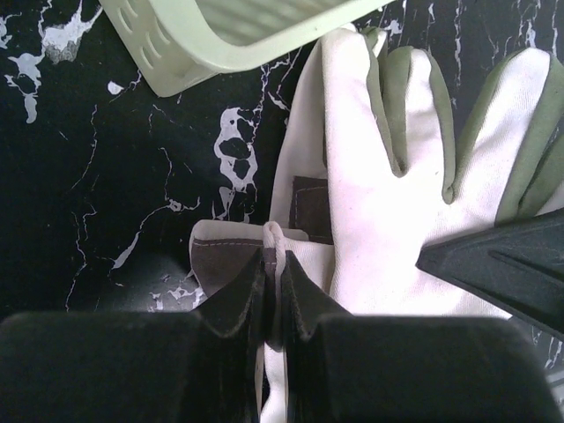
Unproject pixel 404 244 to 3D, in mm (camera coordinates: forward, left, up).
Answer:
(180, -67, -16)

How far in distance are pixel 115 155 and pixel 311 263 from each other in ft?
0.34

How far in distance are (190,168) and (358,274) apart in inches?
3.80

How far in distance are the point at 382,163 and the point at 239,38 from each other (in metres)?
0.09

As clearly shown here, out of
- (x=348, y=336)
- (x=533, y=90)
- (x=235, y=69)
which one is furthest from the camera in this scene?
(x=533, y=90)

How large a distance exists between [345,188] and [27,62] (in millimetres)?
140

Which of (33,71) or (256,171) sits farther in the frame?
(256,171)

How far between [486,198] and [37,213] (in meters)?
0.21

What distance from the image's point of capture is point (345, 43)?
17.0cm

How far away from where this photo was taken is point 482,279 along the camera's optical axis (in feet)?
0.58

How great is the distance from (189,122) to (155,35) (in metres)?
0.05

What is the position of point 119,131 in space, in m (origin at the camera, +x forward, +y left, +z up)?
(0.152, 0.069, 0.037)

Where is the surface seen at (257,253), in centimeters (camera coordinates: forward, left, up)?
(13.8, 0.7, -1.5)

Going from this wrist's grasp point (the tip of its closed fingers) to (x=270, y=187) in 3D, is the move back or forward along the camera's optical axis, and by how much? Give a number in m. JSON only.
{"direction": "forward", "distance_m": 0.045}

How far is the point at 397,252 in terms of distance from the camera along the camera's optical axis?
17.9 centimetres

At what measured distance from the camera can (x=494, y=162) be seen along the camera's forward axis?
17.4 centimetres

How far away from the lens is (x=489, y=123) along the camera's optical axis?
0.17 meters

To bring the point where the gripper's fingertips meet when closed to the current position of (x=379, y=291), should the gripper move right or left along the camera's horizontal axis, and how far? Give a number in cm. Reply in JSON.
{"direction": "right", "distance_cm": 5.4}

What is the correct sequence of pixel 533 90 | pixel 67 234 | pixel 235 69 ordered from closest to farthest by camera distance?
pixel 235 69 → pixel 67 234 → pixel 533 90

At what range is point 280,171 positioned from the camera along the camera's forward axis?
19.0 cm

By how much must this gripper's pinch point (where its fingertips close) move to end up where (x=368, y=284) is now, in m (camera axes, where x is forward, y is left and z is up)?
(0.023, -0.047, -0.016)

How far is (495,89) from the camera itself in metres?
0.17

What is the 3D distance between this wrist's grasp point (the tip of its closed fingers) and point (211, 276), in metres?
0.03

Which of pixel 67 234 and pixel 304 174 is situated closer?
pixel 67 234

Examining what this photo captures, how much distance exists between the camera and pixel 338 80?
16.7 centimetres

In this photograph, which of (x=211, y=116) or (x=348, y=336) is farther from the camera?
(x=211, y=116)

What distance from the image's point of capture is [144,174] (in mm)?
158
